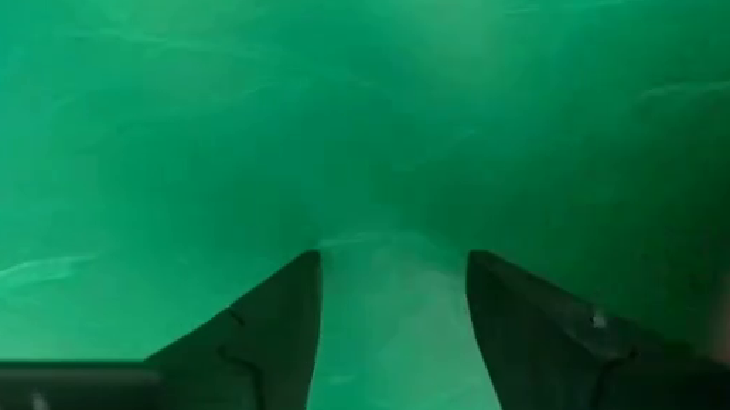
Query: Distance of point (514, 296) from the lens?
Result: 8.3 cm
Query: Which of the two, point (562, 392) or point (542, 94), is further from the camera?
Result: Point (542, 94)
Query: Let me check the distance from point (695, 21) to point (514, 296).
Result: 8.0 cm
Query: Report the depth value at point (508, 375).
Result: 8.7 cm
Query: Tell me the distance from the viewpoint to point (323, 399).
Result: 12.4 cm
